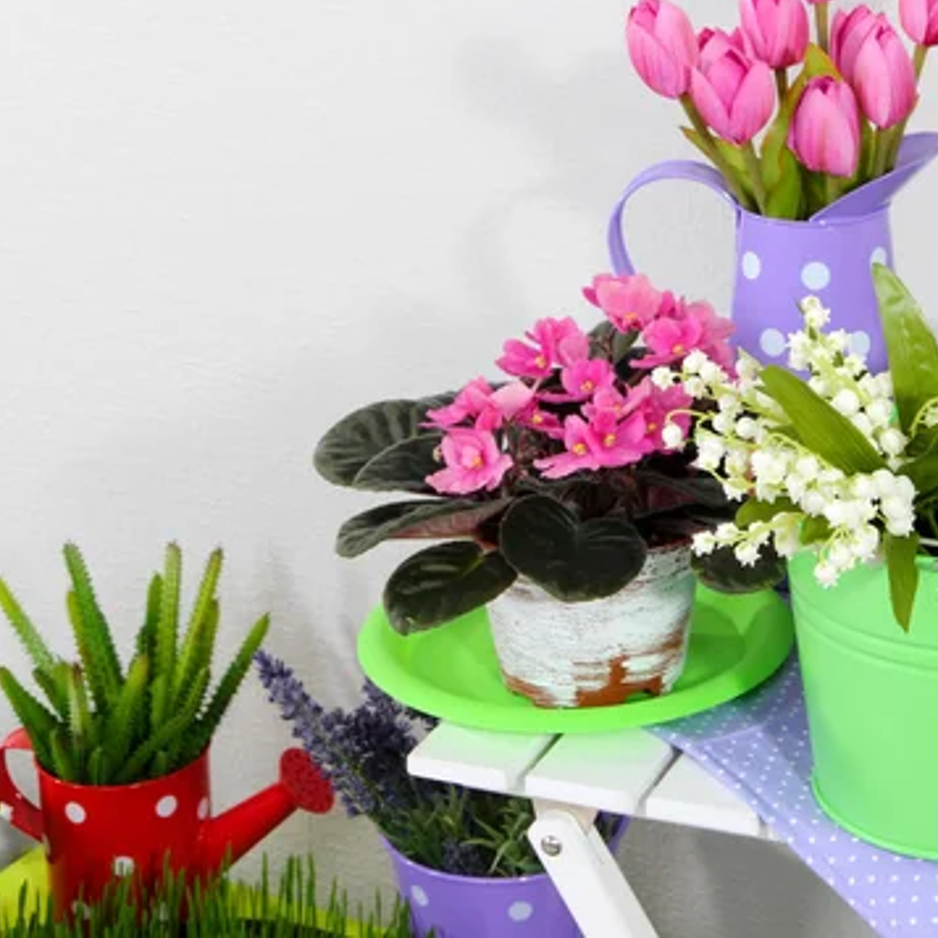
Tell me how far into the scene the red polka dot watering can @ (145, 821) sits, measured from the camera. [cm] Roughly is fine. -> Roughly 163 centimeters from the viewpoint.
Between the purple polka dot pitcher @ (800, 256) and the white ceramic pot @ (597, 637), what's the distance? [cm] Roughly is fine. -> Around 21 centimeters, point to point.
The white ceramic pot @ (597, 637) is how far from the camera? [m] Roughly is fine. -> Its depth is about 1.33 meters.
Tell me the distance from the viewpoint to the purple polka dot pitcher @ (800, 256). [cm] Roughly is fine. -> The purple polka dot pitcher @ (800, 256) sits about 137 centimeters away.
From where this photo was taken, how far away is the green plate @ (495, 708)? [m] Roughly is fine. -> I'd say 1.34 meters.
